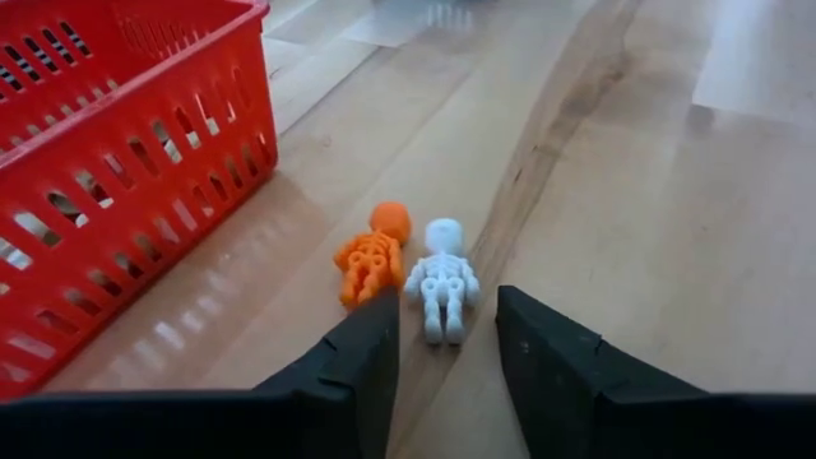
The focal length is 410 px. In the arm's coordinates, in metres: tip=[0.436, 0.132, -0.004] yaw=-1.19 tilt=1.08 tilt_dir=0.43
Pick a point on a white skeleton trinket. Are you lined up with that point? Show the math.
White skeleton trinket: pixel (443, 274)
Where the gripper would land if lowered straight down: (449, 305)
Error right in the picture ≈ -0.001 m
Error up in the picture ≈ 0.006 m
Picture right, in the arm's axes = (cos(yaw), sin(yaw)) = (cos(-1.19), sin(-1.19)) = (0.372, -0.928)
Picture up, in the arm's axes = (-sin(yaw), cos(yaw)) = (0.928, 0.372)
Move = error right × picture right + error up × picture up = -0.001 × (0.372, -0.928) + 0.006 × (0.928, 0.372) = (0.005, 0.003) m
New position = tip + move = (0.436, 0.132) + (0.005, 0.003) = (0.441, 0.135) m
Length of the move = √(0.005² + 0.003²) = 0.006 m
Lined up (within 0.02 m)? 0.006 < 0.02, so yes
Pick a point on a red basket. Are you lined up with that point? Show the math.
Red basket: pixel (115, 165)
Where the gripper would land if lowered straight down: (449, 305)
Error right in the picture ≈ -0.084 m
Error up in the picture ≈ 0.025 m
Picture right, in the arm's axes = (cos(yaw), sin(yaw)) = (cos(-1.19), sin(-1.19)) = (0.372, -0.928)
Picture up, in the arm's axes = (-sin(yaw), cos(yaw)) = (0.928, 0.372)
Move = error right × picture right + error up × picture up = -0.084 × (0.372, -0.928) + 0.025 × (0.928, 0.372) = (-0.008, 0.087) m
New position = tip + move = (0.436, 0.132) + (-0.008, 0.087) = (0.428, 0.219) m
Length of the move = √((-0.008)² + 0.087²) = 0.087 m
Lined up (within 0.02 m)? 0.087 ≥ 0.02, so no
